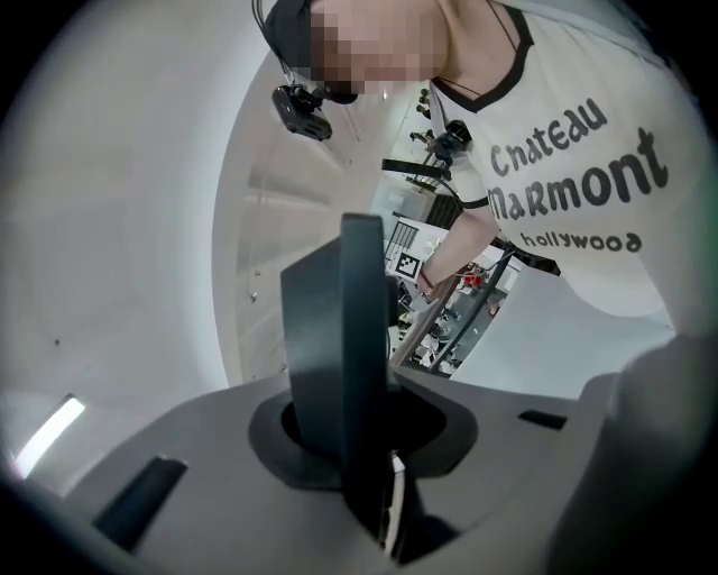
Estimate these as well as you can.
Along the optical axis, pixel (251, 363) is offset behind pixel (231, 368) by 2.46 m.
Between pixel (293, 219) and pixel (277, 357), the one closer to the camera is pixel (293, 219).
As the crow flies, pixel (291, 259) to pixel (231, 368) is 3.37 m.
